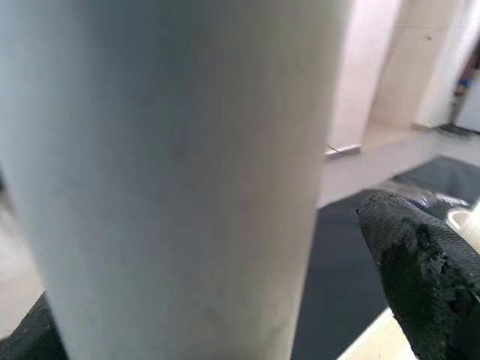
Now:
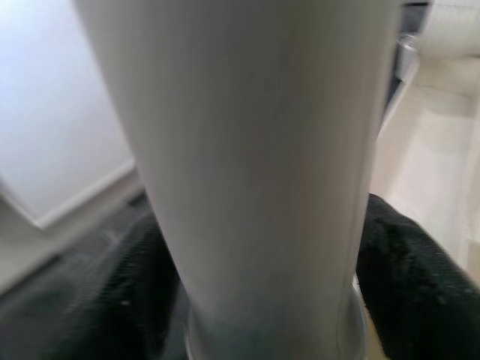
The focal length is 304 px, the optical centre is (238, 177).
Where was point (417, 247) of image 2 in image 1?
on the gripper
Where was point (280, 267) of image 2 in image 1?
out of view
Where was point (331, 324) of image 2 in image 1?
out of view
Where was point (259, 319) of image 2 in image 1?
out of view
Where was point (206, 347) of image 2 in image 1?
out of view
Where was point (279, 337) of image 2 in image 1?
out of view
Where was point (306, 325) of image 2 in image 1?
out of view
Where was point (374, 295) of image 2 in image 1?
on the gripper
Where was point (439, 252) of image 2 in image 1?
on the gripper
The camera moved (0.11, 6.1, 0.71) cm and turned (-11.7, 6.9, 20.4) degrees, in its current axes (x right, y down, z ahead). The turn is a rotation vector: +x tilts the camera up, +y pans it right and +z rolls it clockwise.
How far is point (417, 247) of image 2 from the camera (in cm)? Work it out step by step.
Match in image 1: it moves with the camera, so can't triangulate
Depth ≈ 6.3 cm
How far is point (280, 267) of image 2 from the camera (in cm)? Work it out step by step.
Match in image 1: out of view, so can't triangulate
Depth ≈ 5.6 cm
